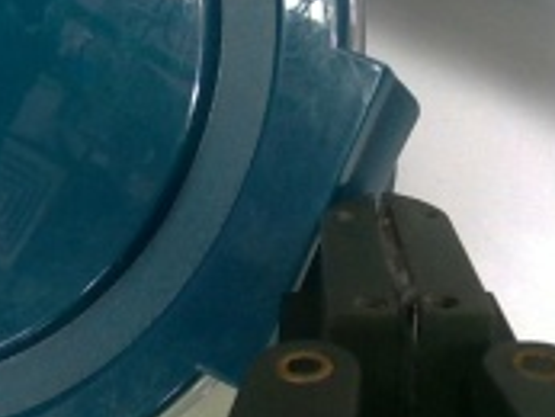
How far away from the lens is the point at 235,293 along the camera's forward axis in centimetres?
9.5

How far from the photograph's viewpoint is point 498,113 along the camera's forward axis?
0.159 m

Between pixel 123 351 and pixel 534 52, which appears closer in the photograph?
pixel 123 351

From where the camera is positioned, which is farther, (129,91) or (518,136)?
(518,136)

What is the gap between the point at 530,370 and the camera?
69mm

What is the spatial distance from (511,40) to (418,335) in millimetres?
108

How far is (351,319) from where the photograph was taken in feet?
0.245

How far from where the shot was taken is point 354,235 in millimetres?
89

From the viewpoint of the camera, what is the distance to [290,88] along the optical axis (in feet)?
0.309

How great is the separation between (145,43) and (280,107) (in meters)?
0.021

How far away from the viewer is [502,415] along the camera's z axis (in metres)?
0.065

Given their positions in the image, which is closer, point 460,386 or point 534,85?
point 460,386

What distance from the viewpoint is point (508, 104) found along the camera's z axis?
0.159 m

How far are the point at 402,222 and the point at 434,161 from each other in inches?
2.74

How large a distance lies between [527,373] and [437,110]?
10.3 centimetres

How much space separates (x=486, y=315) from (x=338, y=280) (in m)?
0.017

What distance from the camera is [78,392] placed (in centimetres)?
9.7

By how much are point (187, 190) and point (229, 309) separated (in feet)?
0.056

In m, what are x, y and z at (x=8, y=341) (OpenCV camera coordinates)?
(-0.037, 0.019, 0.099)

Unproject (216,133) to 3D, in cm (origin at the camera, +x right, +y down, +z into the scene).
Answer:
(-0.8, -1.0, 9.6)

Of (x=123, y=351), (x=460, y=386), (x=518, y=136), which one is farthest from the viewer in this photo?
(x=518, y=136)

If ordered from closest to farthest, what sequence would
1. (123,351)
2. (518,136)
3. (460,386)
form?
(460,386), (123,351), (518,136)

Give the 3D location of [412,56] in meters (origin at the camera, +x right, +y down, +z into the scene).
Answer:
(0.033, -0.037, 0.166)
